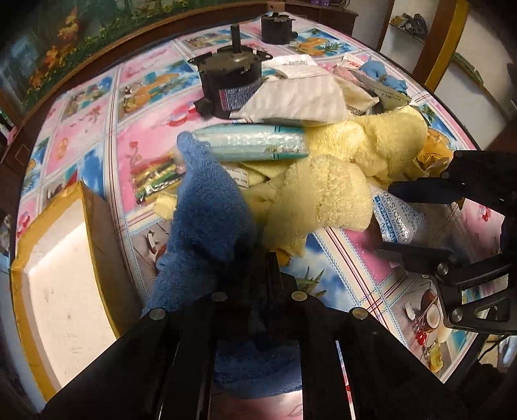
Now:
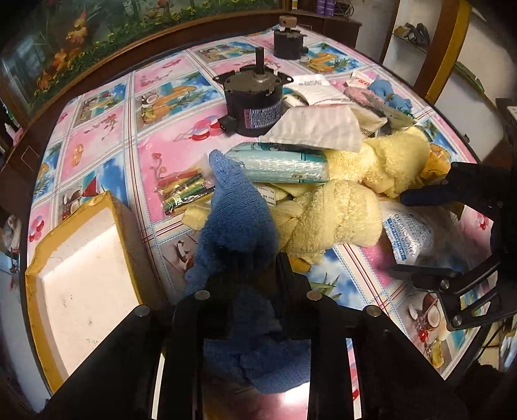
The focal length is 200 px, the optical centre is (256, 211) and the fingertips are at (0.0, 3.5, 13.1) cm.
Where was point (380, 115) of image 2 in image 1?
[371, 94]
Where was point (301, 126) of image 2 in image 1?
[277, 99]
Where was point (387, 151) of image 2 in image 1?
[378, 128]
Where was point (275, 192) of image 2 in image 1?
[249, 175]
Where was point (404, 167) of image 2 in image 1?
[397, 147]
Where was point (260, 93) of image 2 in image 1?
[235, 71]
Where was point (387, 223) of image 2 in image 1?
[374, 201]
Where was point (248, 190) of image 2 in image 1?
[217, 171]
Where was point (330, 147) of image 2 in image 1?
[308, 118]
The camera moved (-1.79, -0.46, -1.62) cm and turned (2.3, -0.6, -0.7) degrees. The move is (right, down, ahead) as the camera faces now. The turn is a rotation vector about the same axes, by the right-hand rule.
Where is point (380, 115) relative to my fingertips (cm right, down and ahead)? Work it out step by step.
Same point in image 1: (371, 94)
Lens distortion: too large to triangulate
Depth by eye: about 16.9 cm
Right of the camera: about 13.6 cm
Down from the camera: about -10.5 cm
From the fingertips = (right, down, depth) - fingertips = (13.6, -10.5, 16.9) - (0.0, 3.5, 13.1) = (13.6, -14.0, 3.8) cm
If I closed now, would that point be between the fingertips? no
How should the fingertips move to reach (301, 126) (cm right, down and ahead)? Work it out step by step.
Same point in image 1: (277, 99)
Lens distortion: too large to triangulate
Depth by eye: about 12.5 cm
Right of the camera: about 3.1 cm
Down from the camera: about -5.8 cm
From the fingertips = (right, down, depth) - fingertips = (3.1, -5.8, 12.5) - (0.0, 3.5, 13.1) = (3.1, -9.3, -0.6) cm
If I closed now, would that point be between the fingertips? no
